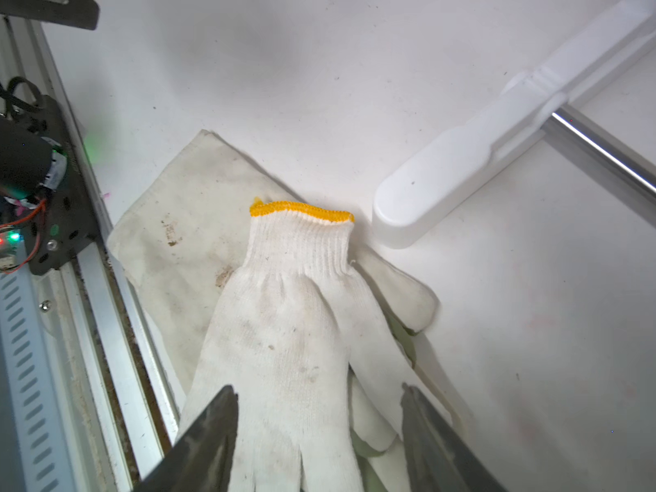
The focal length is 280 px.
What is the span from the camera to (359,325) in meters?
0.169

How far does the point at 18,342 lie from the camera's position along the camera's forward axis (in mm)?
232

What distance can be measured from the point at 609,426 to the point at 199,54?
41.8cm

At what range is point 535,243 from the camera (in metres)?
0.184

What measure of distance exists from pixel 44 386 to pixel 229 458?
24.5 cm

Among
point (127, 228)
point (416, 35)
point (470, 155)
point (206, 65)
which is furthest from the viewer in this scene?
point (206, 65)

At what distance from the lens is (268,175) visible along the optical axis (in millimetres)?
232

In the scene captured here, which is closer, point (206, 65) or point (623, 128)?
point (623, 128)

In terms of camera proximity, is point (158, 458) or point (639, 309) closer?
point (639, 309)

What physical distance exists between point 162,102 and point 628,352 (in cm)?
40.6

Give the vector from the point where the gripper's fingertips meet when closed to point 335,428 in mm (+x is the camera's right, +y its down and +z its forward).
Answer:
(8, 47, 63)

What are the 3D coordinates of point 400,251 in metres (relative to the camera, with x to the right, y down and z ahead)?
(0.050, 0.003, 0.197)

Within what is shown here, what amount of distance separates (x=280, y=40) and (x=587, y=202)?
0.916ft

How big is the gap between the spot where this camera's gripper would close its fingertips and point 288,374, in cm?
8.4

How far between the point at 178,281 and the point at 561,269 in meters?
0.254

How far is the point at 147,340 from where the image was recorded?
0.215m

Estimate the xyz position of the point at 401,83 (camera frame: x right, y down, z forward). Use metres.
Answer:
(0.060, -0.125, 0.231)

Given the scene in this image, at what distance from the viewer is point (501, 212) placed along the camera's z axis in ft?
0.631

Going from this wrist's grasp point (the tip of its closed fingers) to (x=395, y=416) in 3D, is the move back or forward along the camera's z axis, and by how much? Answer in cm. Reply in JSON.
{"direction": "forward", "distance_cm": 6.0}

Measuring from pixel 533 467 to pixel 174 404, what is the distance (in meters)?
0.229

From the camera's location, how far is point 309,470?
0.159 metres

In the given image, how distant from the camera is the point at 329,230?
18.1 centimetres

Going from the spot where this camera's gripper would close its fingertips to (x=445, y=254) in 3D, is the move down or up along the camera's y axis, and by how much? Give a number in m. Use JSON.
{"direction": "up", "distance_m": 0.045}

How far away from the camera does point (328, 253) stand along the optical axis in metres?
0.177

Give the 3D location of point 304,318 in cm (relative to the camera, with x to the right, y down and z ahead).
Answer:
(-1.5, 4.3, 17.6)

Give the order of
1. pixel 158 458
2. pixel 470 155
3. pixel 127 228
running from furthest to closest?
pixel 127 228
pixel 158 458
pixel 470 155
